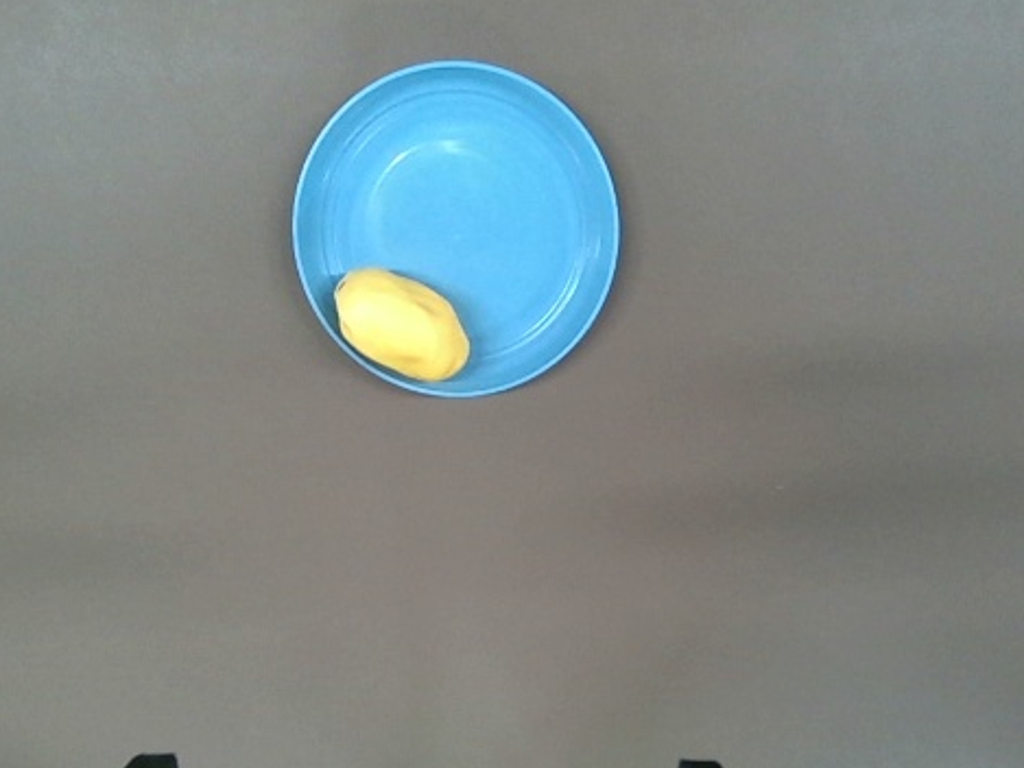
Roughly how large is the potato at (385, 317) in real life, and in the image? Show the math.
Actual size ≈ 8.7 cm
Edge pixels: (334, 294), (467, 355)
Size in pixels = √((467 − 334)² + (355 − 294)²) = 146 px
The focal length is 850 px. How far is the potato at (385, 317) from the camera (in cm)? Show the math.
Depth = focal length × actual size ÷ size in pixels = 850 × 8.7 ÷ 146 = 50.7 cm
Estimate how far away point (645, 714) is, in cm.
64.8
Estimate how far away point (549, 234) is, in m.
0.534
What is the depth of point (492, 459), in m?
0.586
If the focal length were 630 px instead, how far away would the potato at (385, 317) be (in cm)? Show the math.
Depth = focal length × actual size ÷ size in pixels = 630 × 8.7 ÷ 146 = 37.5 cm
